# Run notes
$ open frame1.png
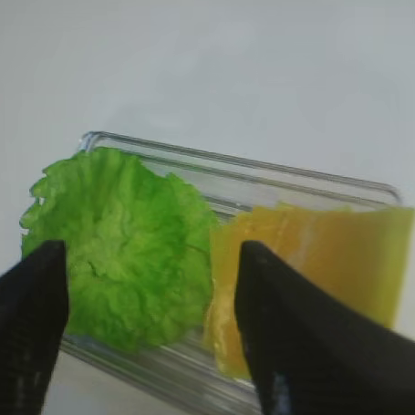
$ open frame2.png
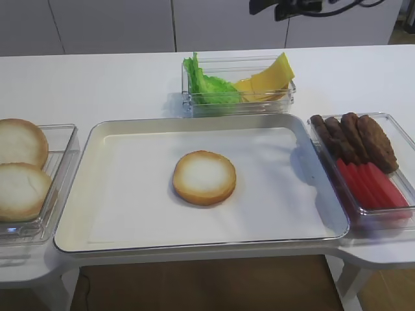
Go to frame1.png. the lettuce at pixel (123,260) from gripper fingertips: 16.6 centimeters
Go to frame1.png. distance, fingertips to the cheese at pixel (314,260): 14.8 centimeters
